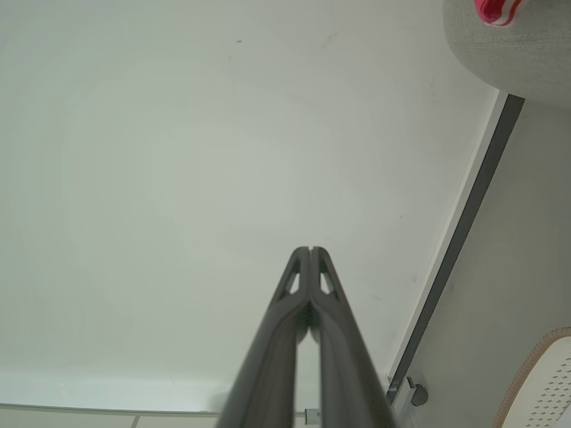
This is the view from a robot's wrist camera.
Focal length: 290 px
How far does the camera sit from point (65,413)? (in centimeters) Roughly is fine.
103 cm.

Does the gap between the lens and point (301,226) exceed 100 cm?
No.

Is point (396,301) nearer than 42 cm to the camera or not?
No.

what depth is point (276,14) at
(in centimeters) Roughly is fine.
53 cm.

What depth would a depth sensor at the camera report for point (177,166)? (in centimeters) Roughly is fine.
66 cm.

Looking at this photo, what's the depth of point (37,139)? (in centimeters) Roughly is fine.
65 cm.

